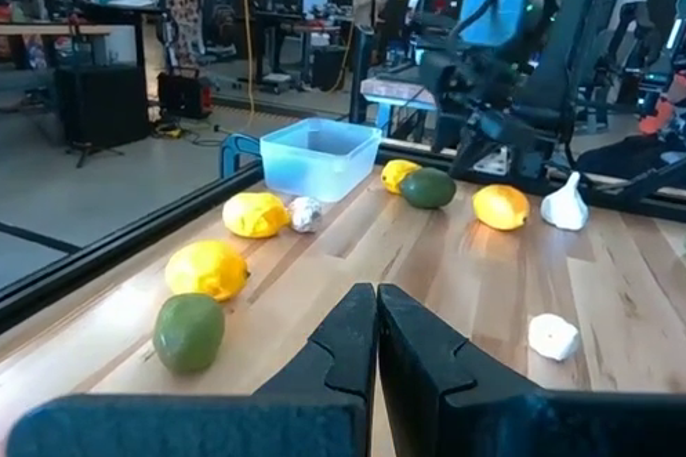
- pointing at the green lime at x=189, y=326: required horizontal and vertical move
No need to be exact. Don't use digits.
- left: one hundred seven millimetres / down: one hundred four millimetres
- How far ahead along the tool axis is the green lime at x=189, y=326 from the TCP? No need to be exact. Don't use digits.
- one hundred fifty-five millimetres
